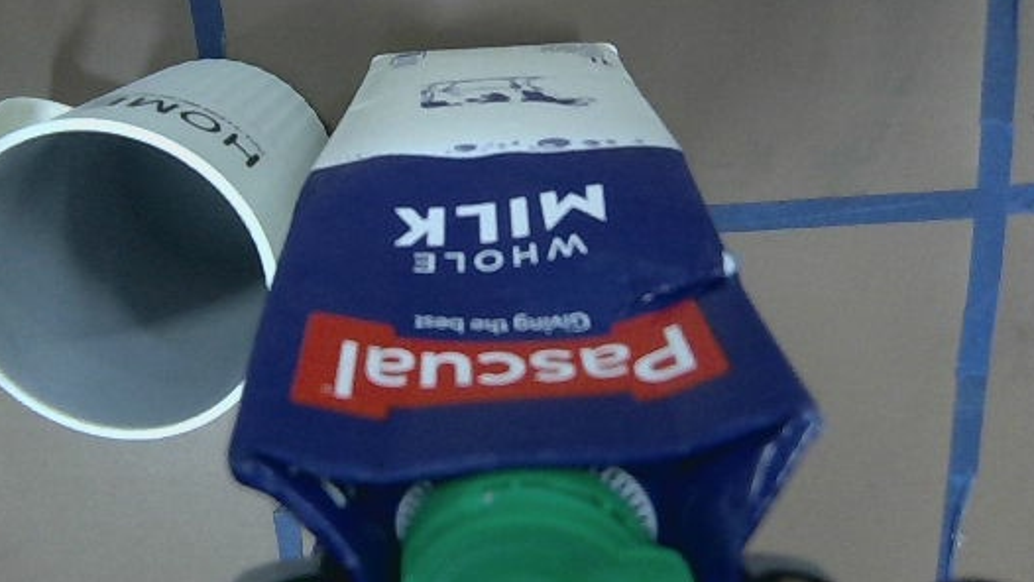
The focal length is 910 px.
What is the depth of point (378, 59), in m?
0.275
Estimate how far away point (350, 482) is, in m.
0.109
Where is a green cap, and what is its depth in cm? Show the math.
Pixel: (529, 565)
Edge pixels: (402, 561), (685, 561)
Apparent size = 685 - 402 = 283 px
Physical size ~ 3.3 cm
Depth = focal length * physical size / apparent size = 910 * 3.3 / 283 = 10.6 cm
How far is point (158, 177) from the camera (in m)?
0.308
